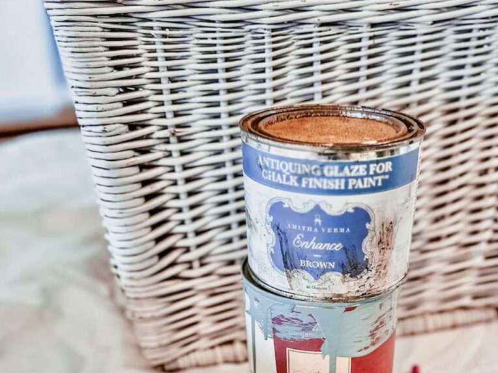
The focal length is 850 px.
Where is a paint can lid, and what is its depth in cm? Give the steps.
Pixel: (333, 127)
Edge pixels: (240, 123), (425, 129)
Size in the image = √((425 − 240)² + (129 − 123)²) = 185 px
True size ≈ 11.7 cm
Distance = focal length × true size ÷ size in the image = 850 × 11.7 ÷ 185 = 53.8 cm
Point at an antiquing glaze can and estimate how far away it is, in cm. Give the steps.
Pixel: (330, 198)
Edge pixels: (330, 106), (330, 299)
Size in the image = 299 − 106 = 193 px
True size ≈ 11.6 cm
Distance = focal length × true size ÷ size in the image = 850 × 11.6 ÷ 193 = 51.1 cm
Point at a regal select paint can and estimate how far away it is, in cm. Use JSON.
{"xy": [319, 368], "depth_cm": 55.9}
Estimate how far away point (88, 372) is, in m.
0.661
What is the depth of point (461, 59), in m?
0.601
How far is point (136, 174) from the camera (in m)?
0.576
